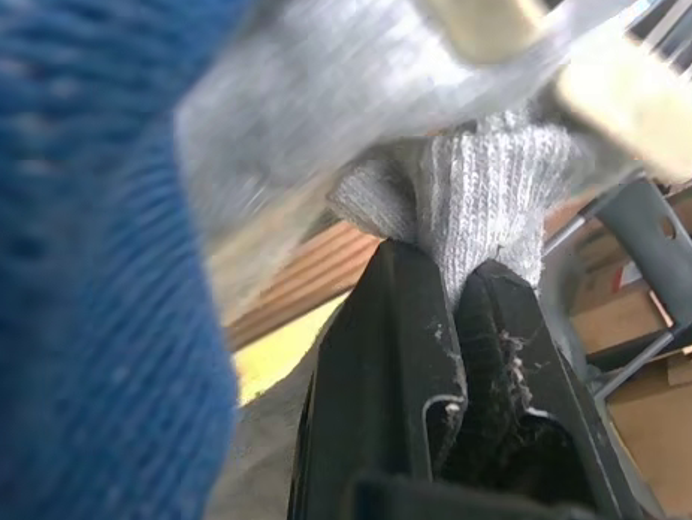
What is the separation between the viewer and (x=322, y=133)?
0.075 m

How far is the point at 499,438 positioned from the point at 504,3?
4.6 cm

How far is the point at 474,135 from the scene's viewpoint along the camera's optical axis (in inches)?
3.14

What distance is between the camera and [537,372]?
0.065m

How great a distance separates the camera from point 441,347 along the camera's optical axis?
0.066 meters

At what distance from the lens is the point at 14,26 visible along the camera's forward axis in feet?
0.179

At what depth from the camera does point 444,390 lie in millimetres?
61

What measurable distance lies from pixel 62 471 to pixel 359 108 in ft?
0.169

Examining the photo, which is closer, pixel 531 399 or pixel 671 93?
pixel 531 399

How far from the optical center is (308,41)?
6.6 centimetres

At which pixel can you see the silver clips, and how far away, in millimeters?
[649,111], 84 millimeters

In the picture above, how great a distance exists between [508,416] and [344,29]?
1.80 inches

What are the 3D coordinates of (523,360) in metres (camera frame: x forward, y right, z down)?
(0.066, 0.020, 0.011)

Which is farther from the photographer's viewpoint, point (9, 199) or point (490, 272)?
point (490, 272)

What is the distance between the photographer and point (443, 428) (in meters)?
0.061

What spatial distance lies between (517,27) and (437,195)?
2.6 cm

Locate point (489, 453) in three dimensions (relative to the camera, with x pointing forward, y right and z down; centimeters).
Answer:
(6.4, 1.6, 2.1)
